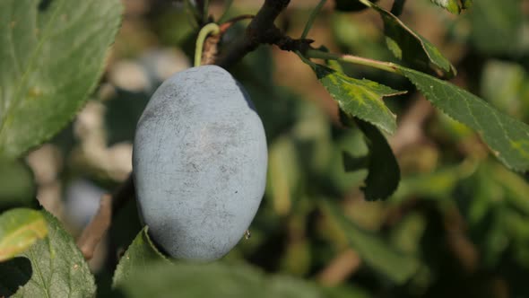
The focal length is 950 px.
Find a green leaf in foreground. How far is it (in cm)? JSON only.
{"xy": [358, 96], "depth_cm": 20.9}
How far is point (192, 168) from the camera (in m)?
0.202
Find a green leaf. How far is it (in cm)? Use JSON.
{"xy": [375, 249], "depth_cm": 33.1}
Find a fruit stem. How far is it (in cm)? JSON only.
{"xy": [202, 39], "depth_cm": 22.9}
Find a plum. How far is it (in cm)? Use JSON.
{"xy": [199, 164], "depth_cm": 20.2}
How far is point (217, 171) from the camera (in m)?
0.203
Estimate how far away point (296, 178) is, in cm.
39.8
